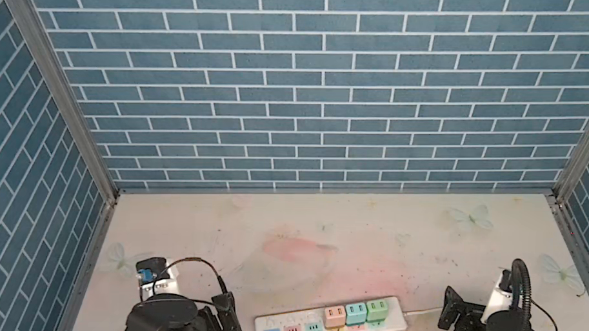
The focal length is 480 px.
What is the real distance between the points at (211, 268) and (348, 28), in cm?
58.8
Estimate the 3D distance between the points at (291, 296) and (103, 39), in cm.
65.2
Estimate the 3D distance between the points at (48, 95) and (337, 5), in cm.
63.6
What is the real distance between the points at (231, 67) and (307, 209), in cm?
38.6
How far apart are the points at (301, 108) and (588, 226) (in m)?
0.76
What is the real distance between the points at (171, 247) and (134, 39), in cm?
45.6
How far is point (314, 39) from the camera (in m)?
0.95
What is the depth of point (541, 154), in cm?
119.1
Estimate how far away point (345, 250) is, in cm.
113.2
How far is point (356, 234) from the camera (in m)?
1.15
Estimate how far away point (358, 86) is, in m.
1.04
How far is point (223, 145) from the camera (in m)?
1.17
